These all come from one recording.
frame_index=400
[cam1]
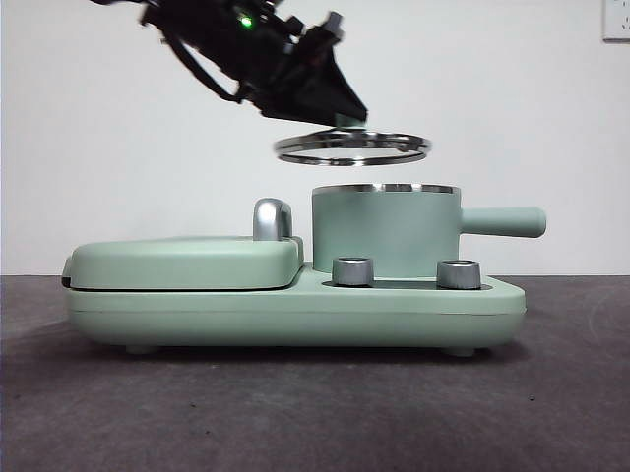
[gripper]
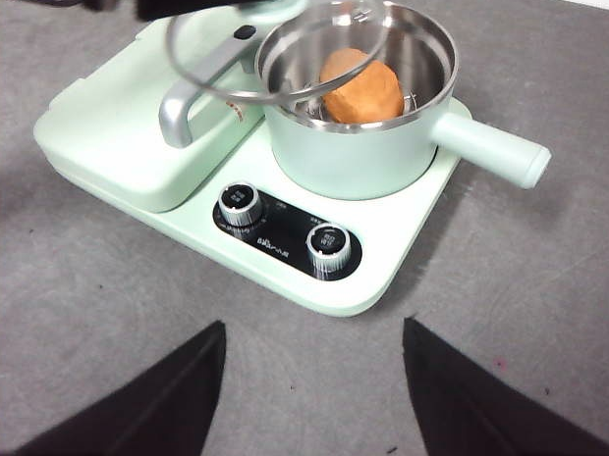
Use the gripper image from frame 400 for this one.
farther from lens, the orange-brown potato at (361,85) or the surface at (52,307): surface at (52,307)
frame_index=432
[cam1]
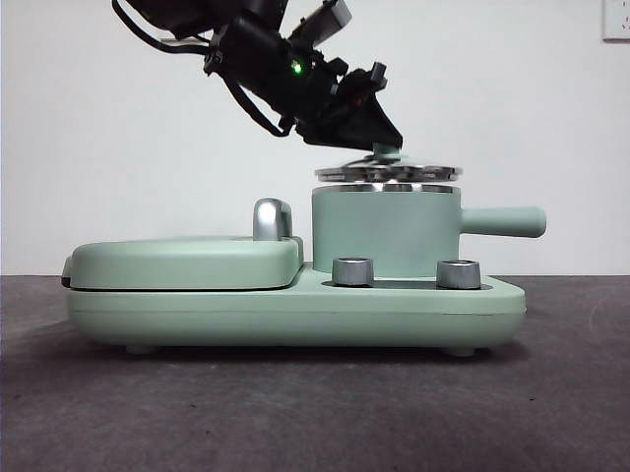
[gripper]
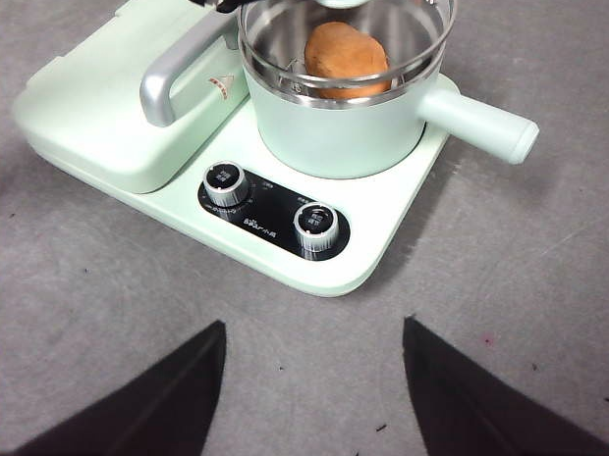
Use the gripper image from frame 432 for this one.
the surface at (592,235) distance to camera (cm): 38.9
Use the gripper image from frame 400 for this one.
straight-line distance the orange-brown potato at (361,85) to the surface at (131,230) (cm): 26.6
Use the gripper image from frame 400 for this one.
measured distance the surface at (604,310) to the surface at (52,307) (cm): 47.4
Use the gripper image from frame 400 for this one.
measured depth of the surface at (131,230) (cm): 44.4
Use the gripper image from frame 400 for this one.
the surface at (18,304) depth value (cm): 40.8
